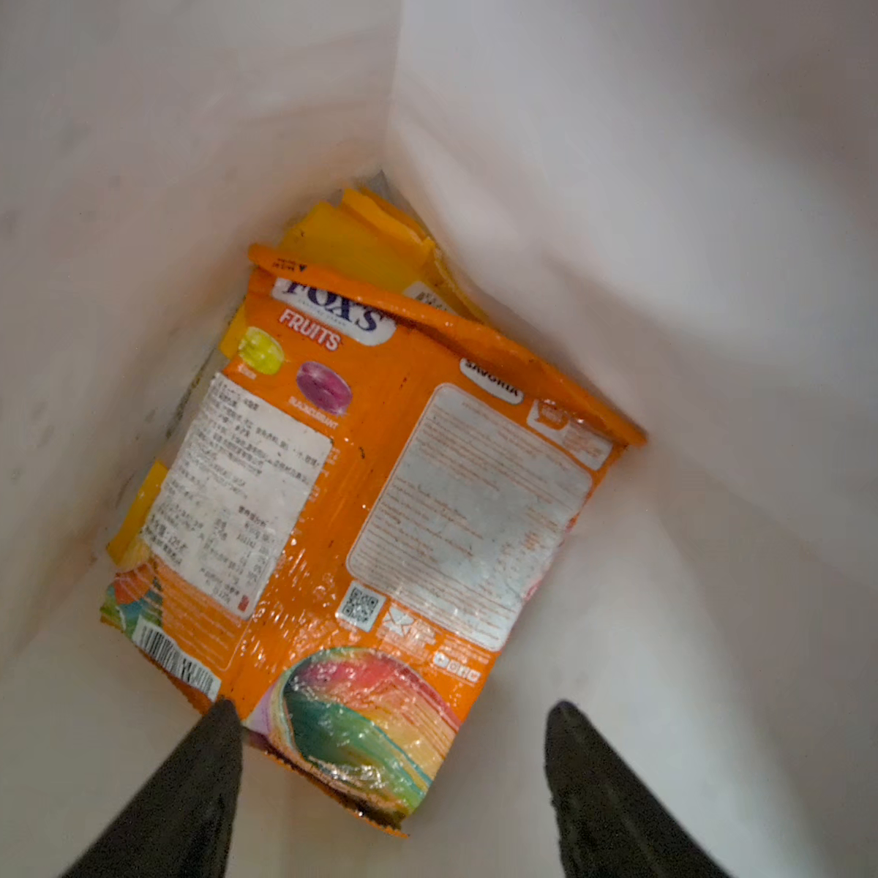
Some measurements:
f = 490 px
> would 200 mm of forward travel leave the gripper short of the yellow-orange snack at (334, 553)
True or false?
false
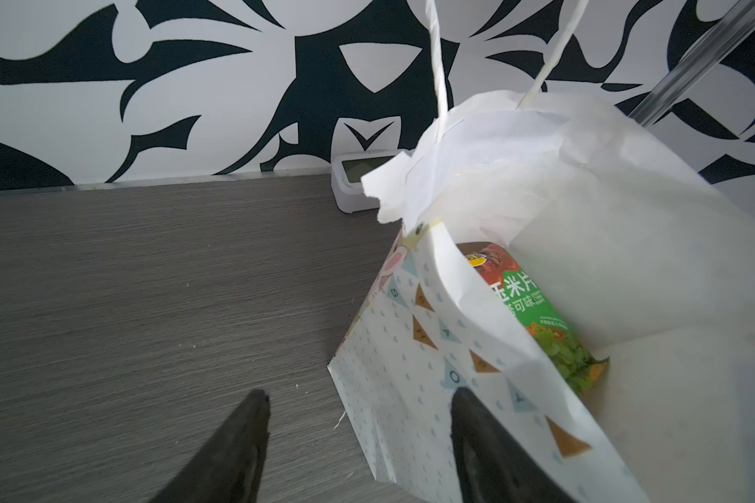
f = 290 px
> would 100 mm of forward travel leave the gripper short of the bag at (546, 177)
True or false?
true
